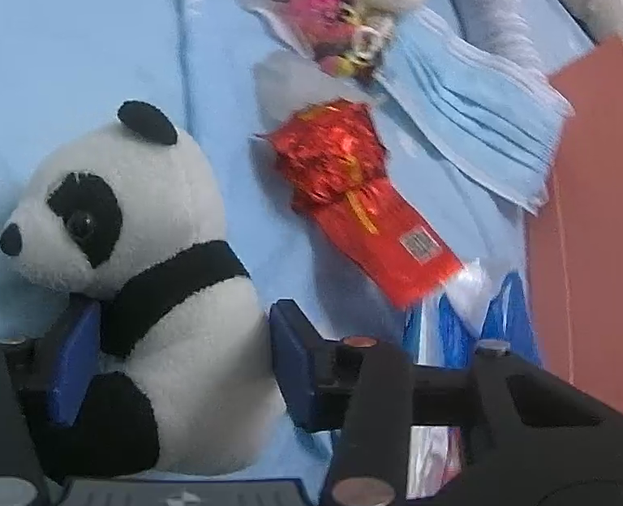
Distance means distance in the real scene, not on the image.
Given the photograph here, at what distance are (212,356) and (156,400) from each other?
0.017 meters

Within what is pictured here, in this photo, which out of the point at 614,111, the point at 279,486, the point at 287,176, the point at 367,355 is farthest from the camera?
the point at 614,111

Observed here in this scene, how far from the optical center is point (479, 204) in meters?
0.404

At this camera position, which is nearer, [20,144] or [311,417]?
[311,417]

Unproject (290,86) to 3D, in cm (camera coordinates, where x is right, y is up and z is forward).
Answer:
(-0.9, 8.3, 29.8)

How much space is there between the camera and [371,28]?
0.315 meters

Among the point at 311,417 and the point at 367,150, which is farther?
the point at 367,150

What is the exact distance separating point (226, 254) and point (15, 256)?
0.055 metres

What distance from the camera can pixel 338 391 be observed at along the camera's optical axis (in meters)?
0.110

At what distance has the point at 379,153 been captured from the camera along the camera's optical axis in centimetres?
27.2

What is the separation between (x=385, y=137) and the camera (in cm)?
35.0

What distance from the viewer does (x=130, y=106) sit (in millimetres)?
150

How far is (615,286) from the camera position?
14.64 inches

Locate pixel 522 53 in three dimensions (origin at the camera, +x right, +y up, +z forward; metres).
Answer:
(0.170, 0.147, 0.436)

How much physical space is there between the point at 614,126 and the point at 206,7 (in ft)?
1.064

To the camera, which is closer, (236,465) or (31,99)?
(236,465)

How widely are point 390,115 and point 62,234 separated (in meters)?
0.259

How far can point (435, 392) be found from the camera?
0.105 m

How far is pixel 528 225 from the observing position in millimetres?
450

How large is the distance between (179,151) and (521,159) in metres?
0.335

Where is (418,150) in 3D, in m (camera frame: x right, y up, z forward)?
(0.067, 0.062, 0.372)

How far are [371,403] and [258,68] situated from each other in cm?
22.8

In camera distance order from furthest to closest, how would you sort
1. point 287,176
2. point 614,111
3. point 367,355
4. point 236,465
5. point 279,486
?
point 614,111
point 287,176
point 236,465
point 367,355
point 279,486
